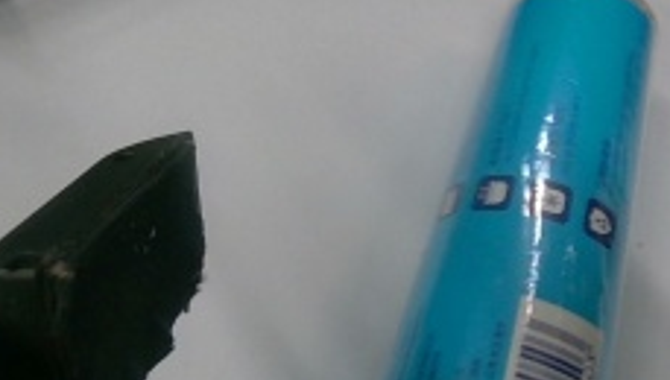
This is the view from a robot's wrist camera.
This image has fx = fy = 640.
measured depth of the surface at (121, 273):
7.3 cm
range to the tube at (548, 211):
17.1 cm
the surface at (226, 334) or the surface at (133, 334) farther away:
the surface at (226, 334)
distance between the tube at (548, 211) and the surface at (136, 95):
17.5 cm
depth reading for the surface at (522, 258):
16.5 cm
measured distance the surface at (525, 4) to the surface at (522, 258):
10.4 cm
